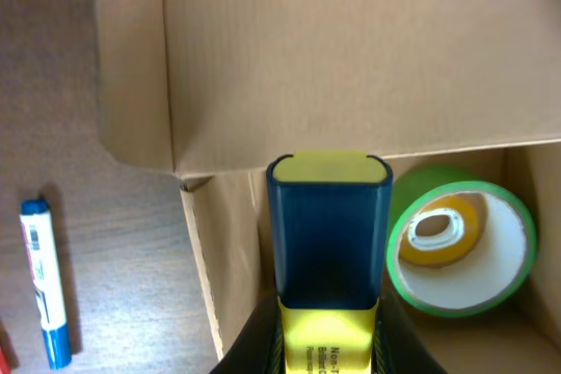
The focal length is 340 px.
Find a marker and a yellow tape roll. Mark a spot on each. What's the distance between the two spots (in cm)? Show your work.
Marker: at (34, 217), depth ≈ 22.8 cm
Yellow tape roll: at (433, 250), depth ≈ 24.4 cm
Difference in the image plane ≈ 27.8 cm
Depth difference = 24.4 - 22.8 = 1.6 cm
Distance = √(difference in the image plane² + depth difference²) = √(27.8² + 1.6²) = 27.8 cm
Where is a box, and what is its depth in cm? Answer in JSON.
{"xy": [505, 88], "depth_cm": 14.2}
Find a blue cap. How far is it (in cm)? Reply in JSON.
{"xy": [57, 341], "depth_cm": 25.8}
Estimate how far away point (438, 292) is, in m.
0.23
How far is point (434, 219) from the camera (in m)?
0.24
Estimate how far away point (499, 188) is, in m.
0.20
